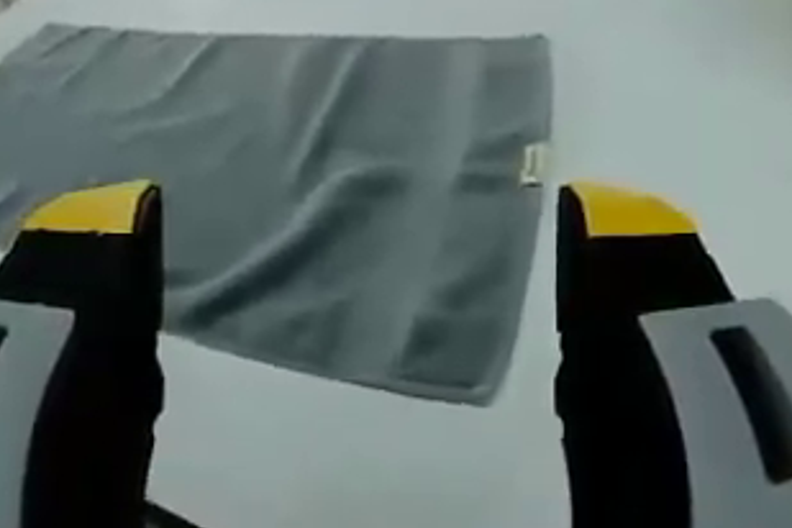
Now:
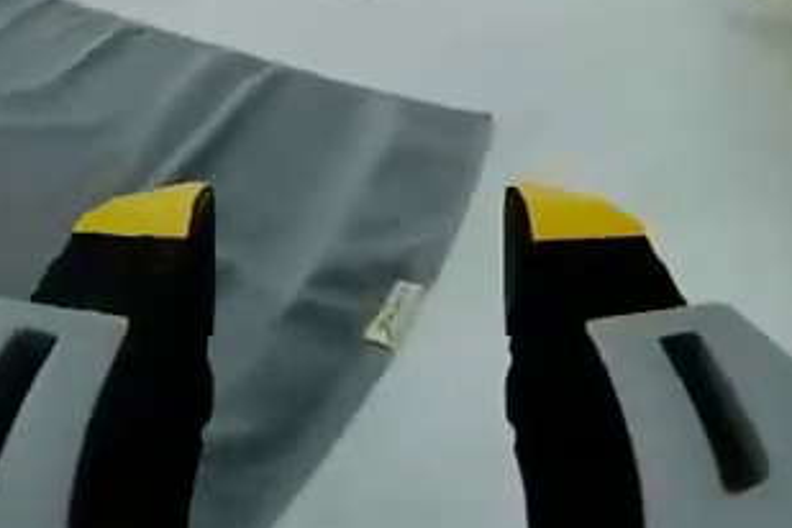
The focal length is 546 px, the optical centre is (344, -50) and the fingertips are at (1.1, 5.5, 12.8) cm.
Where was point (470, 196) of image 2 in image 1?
[552, 84]
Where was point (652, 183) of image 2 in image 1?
[671, 55]
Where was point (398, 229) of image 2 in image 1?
[513, 115]
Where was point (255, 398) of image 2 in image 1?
[459, 243]
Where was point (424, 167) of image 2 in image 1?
[512, 76]
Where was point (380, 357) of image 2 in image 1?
[536, 192]
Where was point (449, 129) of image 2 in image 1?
[519, 50]
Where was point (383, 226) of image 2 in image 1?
[501, 117]
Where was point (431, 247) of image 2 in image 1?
[539, 119]
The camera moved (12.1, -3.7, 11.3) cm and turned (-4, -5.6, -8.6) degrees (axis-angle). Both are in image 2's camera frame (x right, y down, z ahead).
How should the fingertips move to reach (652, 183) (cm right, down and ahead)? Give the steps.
Match in image 1: (671, 55)
Lens distortion: too large to triangulate
Depth by eye: about 27.5 cm
Right of the camera: about 19.0 cm
Down from the camera: about 14.4 cm
From the fingertips = (right, down, depth) - fingertips = (19.0, 14.4, 27.5) - (1.1, 5.5, 12.8) = (17.9, 8.9, 14.7) cm
Is that point where the fingertips would close? no
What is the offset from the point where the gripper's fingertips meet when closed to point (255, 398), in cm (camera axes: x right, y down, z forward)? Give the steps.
Match in image 1: (459, 243)
Lens distortion: too large to triangulate
Depth by eye: about 19.3 cm
Right of the camera: about -4.3 cm
Down from the camera: about 21.5 cm
From the fingertips = (right, down, depth) - fingertips = (-4.3, 21.5, 19.3) - (1.1, 5.5, 12.8) = (-5.4, 16.0, 6.5) cm
Is that point where the fingertips would close? no
